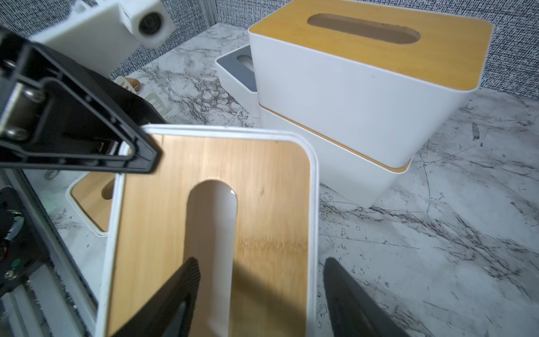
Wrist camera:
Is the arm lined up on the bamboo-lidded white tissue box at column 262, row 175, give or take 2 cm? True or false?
False
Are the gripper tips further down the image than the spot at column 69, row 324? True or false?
False
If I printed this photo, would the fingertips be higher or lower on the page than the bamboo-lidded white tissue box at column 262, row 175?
Lower
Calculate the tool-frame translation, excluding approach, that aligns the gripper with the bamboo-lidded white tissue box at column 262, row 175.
0.001 m to the left and 0.035 m up
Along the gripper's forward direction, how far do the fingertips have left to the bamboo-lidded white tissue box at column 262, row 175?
Roughly 0.029 m
